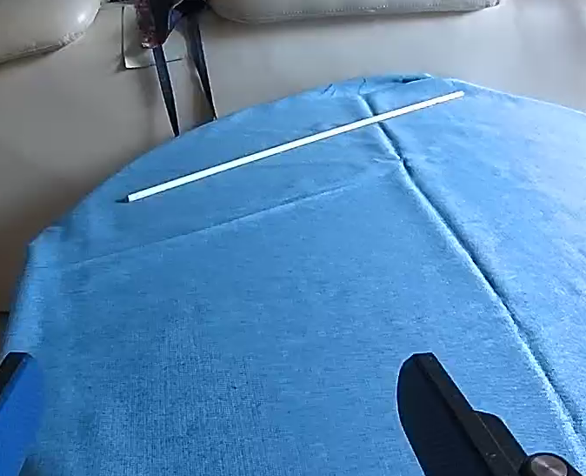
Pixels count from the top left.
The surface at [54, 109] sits 0.86 m from the camera.
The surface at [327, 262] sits 0.50 m from the camera.
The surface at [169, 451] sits 0.33 m from the camera.
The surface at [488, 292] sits 0.45 m from the camera.
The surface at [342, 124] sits 0.75 m from the camera.
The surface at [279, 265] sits 0.49 m from the camera.
